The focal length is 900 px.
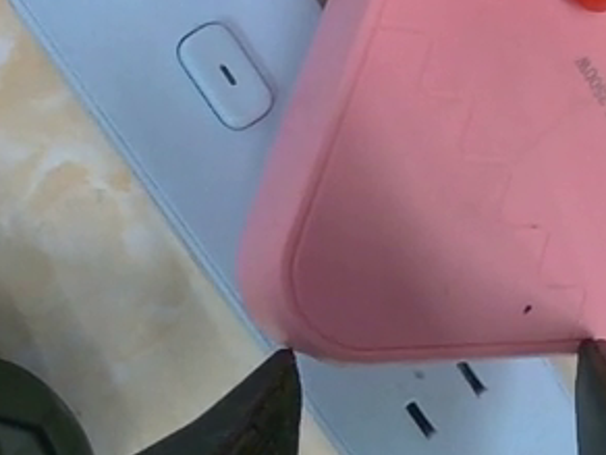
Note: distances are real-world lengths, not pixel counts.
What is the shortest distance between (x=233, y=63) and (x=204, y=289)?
0.057 metres

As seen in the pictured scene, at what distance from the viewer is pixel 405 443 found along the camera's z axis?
0.169 metres

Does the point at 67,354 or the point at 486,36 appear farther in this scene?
the point at 67,354

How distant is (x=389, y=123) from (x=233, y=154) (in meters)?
0.040

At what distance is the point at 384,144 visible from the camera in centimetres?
13.2

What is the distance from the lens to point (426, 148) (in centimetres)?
13.3

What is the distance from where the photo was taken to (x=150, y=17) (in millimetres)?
160

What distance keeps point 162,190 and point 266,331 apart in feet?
0.134

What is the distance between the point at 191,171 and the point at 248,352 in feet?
0.178

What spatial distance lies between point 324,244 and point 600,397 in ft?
0.145

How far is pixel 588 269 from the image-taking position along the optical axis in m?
0.143

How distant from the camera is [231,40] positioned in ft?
0.527

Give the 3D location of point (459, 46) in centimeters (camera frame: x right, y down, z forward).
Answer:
(2.4, -2.7, 13.4)

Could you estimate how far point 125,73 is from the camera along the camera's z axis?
161 millimetres

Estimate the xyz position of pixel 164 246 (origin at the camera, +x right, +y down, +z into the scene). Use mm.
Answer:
(-28, 4, 198)

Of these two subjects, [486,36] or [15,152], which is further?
[15,152]

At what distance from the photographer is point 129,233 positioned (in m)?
0.198

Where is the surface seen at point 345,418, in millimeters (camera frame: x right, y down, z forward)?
(8, 35, 166)

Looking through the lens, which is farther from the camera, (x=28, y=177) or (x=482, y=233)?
(x=28, y=177)

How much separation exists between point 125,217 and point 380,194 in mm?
81

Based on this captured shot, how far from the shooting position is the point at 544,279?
0.461ft
